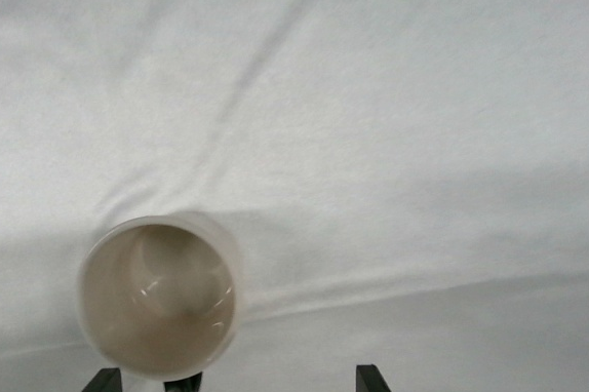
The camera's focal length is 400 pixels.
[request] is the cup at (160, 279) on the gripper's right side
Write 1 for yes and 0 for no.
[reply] 0
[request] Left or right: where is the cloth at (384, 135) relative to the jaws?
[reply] Right
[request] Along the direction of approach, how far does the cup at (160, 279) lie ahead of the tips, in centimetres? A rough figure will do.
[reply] About 14 centimetres
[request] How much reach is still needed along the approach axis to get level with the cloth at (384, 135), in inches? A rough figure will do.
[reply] About 6 inches
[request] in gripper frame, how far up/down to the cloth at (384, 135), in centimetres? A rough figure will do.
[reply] Up by 11 centimetres
